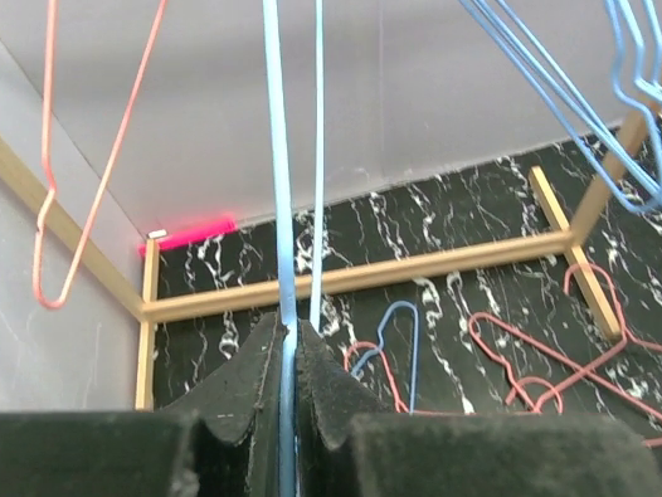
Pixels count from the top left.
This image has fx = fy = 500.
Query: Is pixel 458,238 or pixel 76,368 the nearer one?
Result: pixel 76,368
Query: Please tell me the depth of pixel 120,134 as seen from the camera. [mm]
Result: 612
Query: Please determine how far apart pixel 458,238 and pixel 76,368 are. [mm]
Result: 526
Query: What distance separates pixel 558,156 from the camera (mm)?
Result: 793
